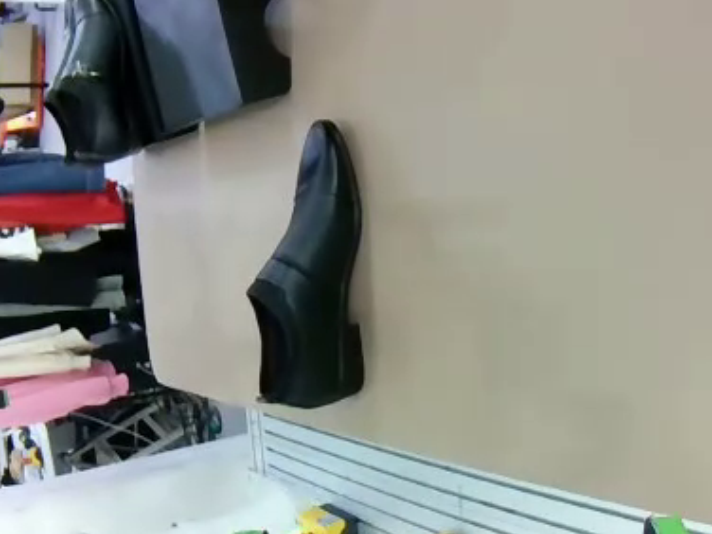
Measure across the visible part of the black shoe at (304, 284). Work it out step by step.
Real size: about 25.0 cm
Endpoints: (303, 148), (306, 408)
Size in the image = sqrt((306 - 303)^2 + (408 - 148)^2) = 260 px
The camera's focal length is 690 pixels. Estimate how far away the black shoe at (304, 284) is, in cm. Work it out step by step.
Depth = focal length * real size / size in the image = 690 * 25.0 / 260 = 66.3 cm
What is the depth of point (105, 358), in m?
1.947
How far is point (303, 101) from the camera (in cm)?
68.0
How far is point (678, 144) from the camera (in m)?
0.405
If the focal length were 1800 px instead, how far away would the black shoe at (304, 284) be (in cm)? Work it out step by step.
Depth = focal length * real size / size in the image = 1800 * 25.0 / 260 = 173.1 cm
